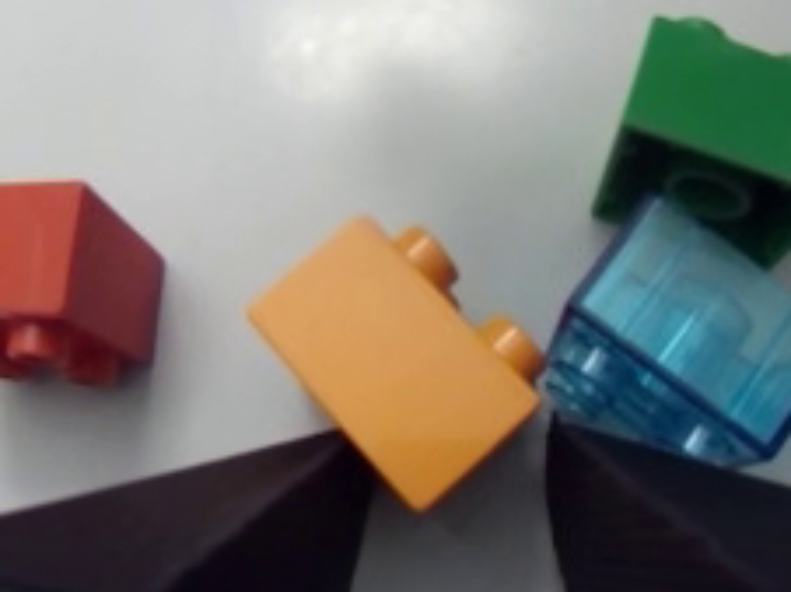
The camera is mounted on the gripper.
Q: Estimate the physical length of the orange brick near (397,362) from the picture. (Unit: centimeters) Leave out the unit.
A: 3.2
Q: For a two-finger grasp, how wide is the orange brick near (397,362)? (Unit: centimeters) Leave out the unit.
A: 2.0
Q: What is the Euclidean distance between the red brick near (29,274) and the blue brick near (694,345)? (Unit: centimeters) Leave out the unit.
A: 8.5
